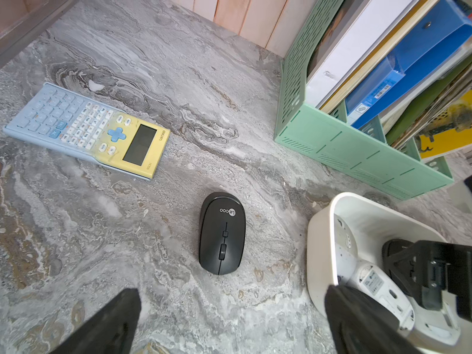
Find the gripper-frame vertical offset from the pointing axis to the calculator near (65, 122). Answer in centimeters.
In the tool frame, the vertical correction needed to align with the calculator near (65, 122) is 4.0 cm up.
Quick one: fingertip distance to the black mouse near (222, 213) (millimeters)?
That's about 148 mm.
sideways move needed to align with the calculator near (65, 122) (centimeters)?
20.1 cm to the left or so.
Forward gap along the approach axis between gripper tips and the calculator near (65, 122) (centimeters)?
Approx. 18.1 cm.
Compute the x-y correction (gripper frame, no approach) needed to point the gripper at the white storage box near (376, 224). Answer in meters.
It's 0.237 m to the right and 0.119 m down.
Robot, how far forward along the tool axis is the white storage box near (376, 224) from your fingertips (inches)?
7.8 in ahead.
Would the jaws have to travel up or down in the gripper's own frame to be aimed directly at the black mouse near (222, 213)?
In the end effector's frame, the vertical direction toward the black mouse near (222, 213) is down.
